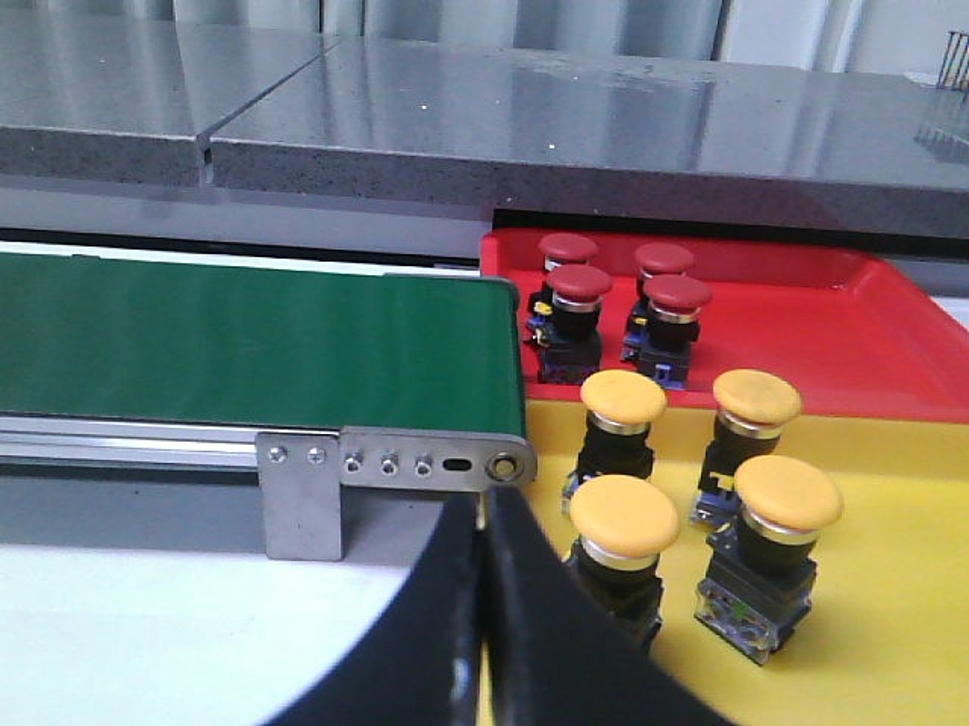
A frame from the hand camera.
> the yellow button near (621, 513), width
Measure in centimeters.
Maybe 3.6 centimeters.
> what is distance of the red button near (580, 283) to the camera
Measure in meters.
I'd estimate 0.421 meters.
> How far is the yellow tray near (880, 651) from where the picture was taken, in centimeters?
About 30.6 centimeters.
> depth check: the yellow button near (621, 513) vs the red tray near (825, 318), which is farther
The red tray.
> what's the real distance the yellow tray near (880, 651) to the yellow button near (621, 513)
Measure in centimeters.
14.1 centimeters
